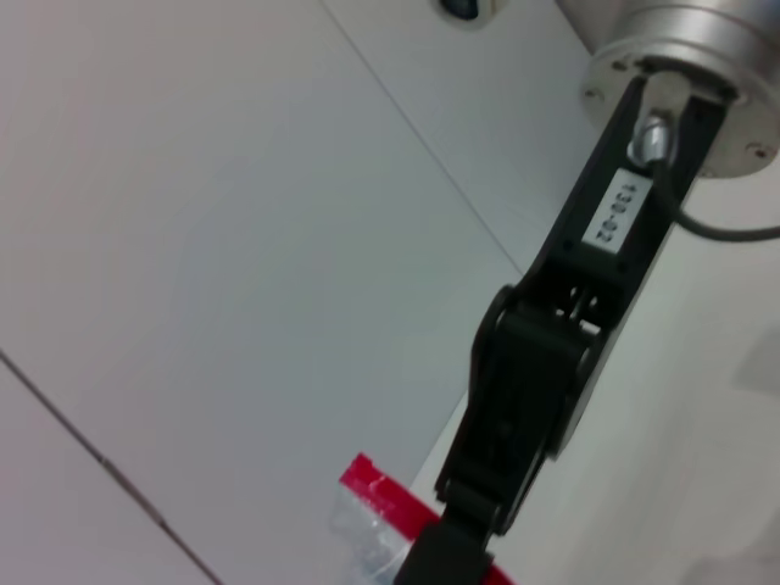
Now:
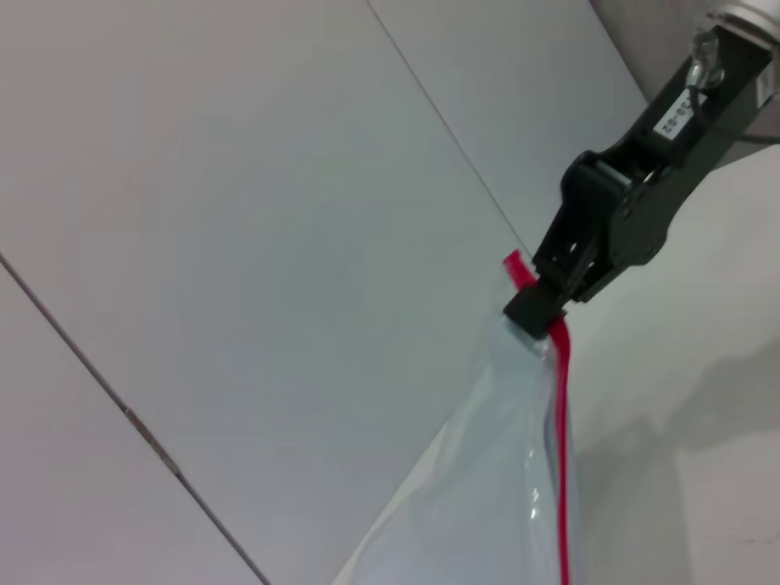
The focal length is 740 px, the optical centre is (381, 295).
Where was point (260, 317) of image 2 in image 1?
[237, 348]
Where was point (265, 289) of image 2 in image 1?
[240, 318]
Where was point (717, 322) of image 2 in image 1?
[709, 319]
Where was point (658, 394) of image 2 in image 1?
[656, 399]
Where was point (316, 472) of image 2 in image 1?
[307, 505]
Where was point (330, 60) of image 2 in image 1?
[292, 74]
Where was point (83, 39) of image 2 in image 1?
[28, 72]
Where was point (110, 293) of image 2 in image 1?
[75, 338]
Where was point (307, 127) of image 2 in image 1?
[273, 146]
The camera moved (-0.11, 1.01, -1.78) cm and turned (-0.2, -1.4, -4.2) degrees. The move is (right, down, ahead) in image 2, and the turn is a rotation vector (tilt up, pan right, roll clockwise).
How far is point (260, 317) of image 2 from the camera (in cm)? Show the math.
In image 1: (237, 348)
Lens distortion: small
Without the rotation = (237, 348) rotated by (0.2, 1.4, 4.2) degrees = (252, 335)
Parallax in y = 335 − 317 = 18 px
Pixels from centre = 335 − 295 = 40 px
Depth = (focal length × move down − pixels from centre × move ahead) / parallax = (740 × 1.01 − 40 × (-1.78)) / 18 = (747.4 − (-71.2)) / 18 = 818.6 / 18 = 45.5 cm
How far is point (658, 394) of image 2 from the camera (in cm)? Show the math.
In image 1: (656, 399)
Lens distortion: small
Without the rotation = (656, 399) rotated by (0.2, 1.4, 4.2) degrees = (668, 418)
Parallax in y = 418 − 394 = 24 px
Pixels from centre = 418 − 295 = 123 px
Depth = (focal length × move down − pixels from centre × move ahead) / parallax = (740 × 1.01 − 123 × (-1.78)) / 24 = (747.4 − (-218.94)) / 24 = 966.34 / 24 = 40.3 cm
